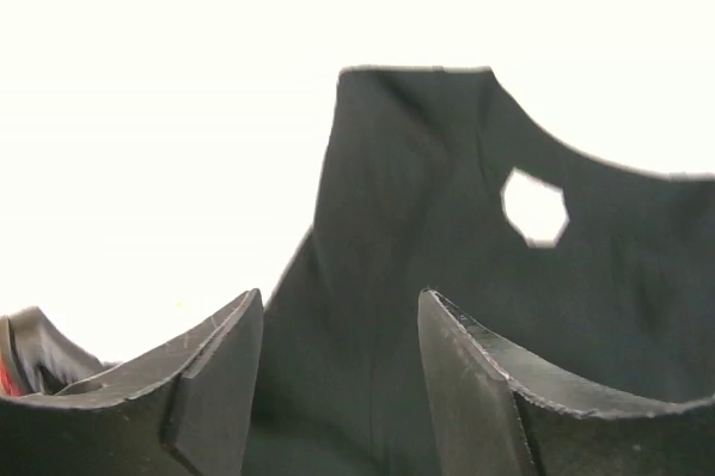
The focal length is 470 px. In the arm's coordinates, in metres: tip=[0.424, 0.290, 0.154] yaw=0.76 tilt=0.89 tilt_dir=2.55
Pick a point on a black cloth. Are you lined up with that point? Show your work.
Black cloth: at (613, 304)
Where the gripper would land if lowered vertically: (399, 272)
Offset right in the image ≈ 0.115 m
Offset up in the image ≈ -0.015 m
Image right, in the arm's axes = (cos(yaw), sin(yaw)) = (cos(0.76), sin(0.76)) = (0.725, 0.689)
Image up, in the arm's axes = (-sin(yaw), cos(yaw)) = (-0.689, 0.725)
Move = offset right * image right + offset up * image up = 0.115 * (0.725, 0.689) + (-0.015) * (-0.689, 0.725) = (0.094, 0.068) m
Target = tip + move = (0.424, 0.290) + (0.094, 0.068) = (0.518, 0.358) m
Length of the move = sqrt(0.094^2 + 0.068^2) = 0.116 m
Lined up (within 0.02 m)? 0.116 >= 0.02, so no
